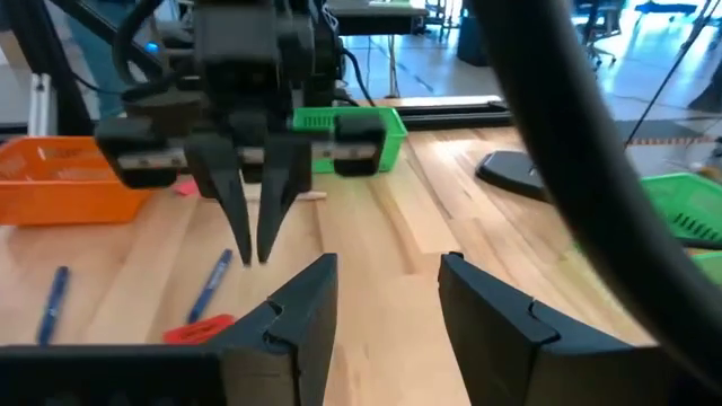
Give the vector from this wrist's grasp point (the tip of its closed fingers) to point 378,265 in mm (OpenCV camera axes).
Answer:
(8, 38, 232)

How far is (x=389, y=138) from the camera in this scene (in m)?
0.463

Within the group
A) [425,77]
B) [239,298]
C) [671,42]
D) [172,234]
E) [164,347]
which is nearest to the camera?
[164,347]

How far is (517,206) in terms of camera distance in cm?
43.1

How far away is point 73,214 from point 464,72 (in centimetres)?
414.3

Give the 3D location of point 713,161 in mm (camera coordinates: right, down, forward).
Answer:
(2378, -287, 2432)

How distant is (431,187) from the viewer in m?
0.464

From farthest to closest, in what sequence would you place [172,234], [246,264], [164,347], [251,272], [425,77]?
1. [425,77]
2. [172,234]
3. [251,272]
4. [246,264]
5. [164,347]

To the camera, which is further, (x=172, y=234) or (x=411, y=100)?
(x=411, y=100)

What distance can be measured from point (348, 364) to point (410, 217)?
194mm

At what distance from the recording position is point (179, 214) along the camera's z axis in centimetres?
40.6

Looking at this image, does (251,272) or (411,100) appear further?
(411,100)

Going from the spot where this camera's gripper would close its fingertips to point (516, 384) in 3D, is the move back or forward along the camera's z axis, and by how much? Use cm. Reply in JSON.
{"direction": "back", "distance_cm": 4.3}

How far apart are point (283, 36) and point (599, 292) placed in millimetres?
324

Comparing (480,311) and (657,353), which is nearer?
(657,353)

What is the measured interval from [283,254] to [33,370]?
321 millimetres

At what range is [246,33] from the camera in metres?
0.201

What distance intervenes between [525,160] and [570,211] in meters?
0.512

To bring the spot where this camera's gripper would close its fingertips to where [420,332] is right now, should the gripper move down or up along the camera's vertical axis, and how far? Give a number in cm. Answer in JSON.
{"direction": "down", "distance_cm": 7.9}

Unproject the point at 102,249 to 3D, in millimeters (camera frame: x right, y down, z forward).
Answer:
(-250, 44, 354)

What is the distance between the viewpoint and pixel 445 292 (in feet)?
0.328

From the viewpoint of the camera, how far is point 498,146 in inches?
22.90

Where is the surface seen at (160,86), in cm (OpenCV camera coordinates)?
(-26.7, -16.0, 49.2)

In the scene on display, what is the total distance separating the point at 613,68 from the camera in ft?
13.431

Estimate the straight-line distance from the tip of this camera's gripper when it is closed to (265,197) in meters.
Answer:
0.131

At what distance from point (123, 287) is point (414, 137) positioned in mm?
451

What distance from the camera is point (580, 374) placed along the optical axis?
50 millimetres
